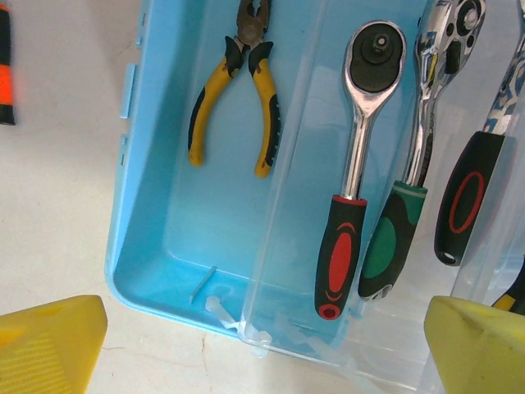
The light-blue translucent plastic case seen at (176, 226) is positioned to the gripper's left.
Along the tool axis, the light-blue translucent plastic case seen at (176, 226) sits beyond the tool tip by 16 cm.
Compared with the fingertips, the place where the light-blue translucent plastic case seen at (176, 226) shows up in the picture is higher.
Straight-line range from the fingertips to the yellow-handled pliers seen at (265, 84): 18 cm.
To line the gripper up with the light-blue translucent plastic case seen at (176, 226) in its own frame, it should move 7 cm left and 7 cm down.
